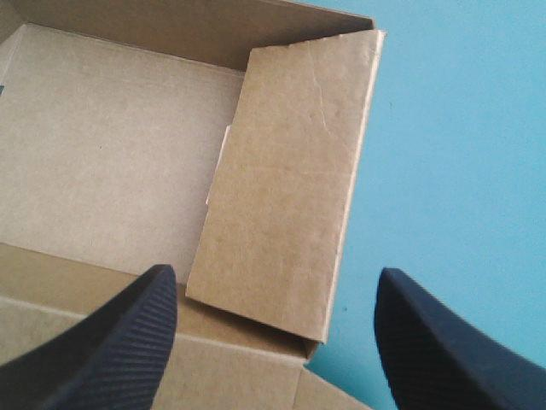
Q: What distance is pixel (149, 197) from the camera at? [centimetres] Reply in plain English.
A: The distance between the lens and pixel (149, 197) is 32.9 cm.
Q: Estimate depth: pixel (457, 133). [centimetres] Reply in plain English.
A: Looking through the camera, pixel (457, 133) is about 35.4 cm away.
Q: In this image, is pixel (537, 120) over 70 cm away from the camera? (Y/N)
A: N.
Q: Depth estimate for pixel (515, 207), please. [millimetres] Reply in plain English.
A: The estimated depth of pixel (515, 207) from the camera is 341 mm.
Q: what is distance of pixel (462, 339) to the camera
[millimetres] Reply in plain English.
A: Seen from the camera, pixel (462, 339) lies at a depth of 83 mm.
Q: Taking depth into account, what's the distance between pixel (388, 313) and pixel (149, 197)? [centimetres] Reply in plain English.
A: The direct distance between pixel (388, 313) and pixel (149, 197) works out to 25.3 cm.
